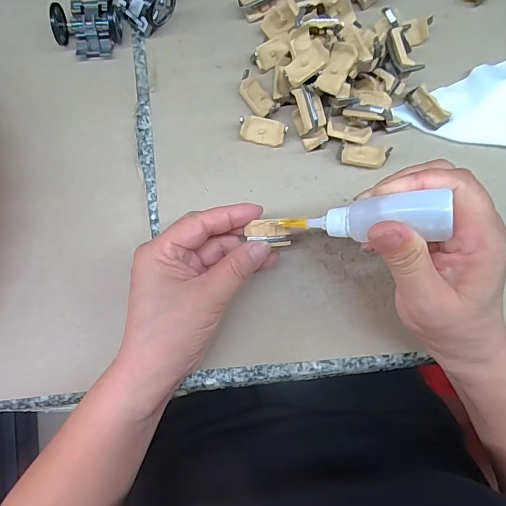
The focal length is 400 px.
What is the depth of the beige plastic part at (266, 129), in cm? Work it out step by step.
Endpoints: (240, 121), (286, 131)
Actual size ≈ 3.5 cm
Apparent size = √((286 - 240)² + (131 - 121)²) = 47 px
Depth = focal length · actual size / apparent size = 400 · 3.5 / 47 = 29.8 cm
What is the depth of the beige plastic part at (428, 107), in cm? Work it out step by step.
Endpoints: (409, 91), (443, 125)
Actual size ≈ 3.5 cm
Apparent size = √((443 - 409)² + (125 - 91)²) = 48 px
Depth = focal length · actual size / apparent size = 400 · 3.5 / 48 = 29.2 cm
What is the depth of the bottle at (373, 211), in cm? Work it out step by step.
Endpoints: (279, 221), (453, 218)
Actual size ≈ 9.6 cm
Apparent size = √((453 - 279)² + (221 - 218)²) = 174 px
Depth = focal length · actual size / apparent size = 400 · 9.6 / 174 = 22.1 cm
